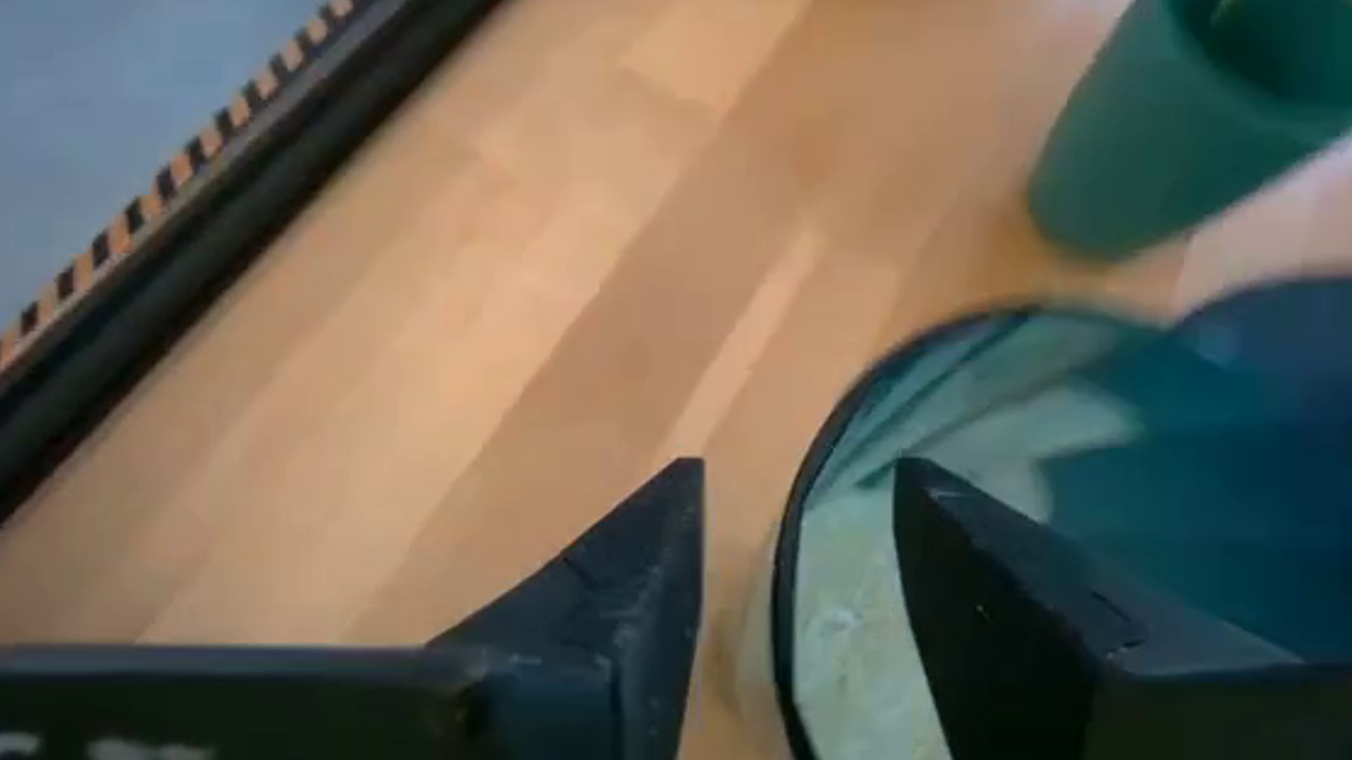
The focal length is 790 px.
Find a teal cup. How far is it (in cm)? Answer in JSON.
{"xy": [1211, 101], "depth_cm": 22.0}
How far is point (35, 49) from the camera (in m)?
1.191
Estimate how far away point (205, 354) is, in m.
0.244
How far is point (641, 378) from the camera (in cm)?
26.5
